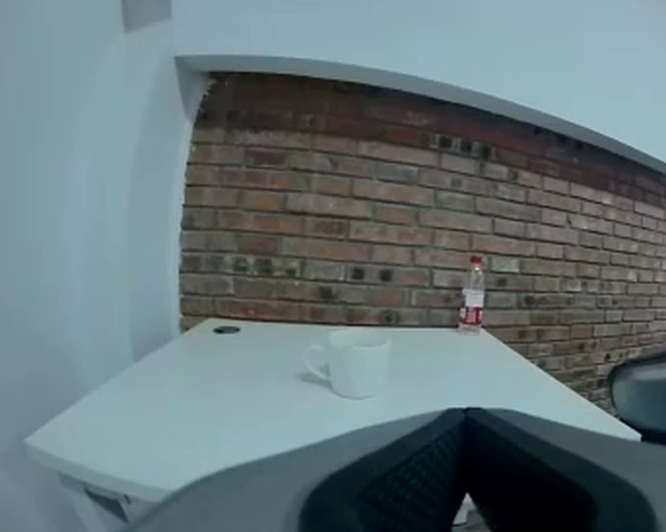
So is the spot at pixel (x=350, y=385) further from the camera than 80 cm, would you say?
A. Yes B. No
B
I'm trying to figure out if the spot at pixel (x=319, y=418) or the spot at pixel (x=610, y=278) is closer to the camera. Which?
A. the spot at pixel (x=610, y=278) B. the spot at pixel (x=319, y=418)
B
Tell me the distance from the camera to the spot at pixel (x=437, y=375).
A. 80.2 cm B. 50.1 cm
B
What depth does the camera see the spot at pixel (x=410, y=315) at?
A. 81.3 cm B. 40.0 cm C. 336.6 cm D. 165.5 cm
A
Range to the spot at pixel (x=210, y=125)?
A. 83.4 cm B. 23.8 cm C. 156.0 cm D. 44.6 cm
A
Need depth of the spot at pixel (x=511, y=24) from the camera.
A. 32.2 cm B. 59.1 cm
B
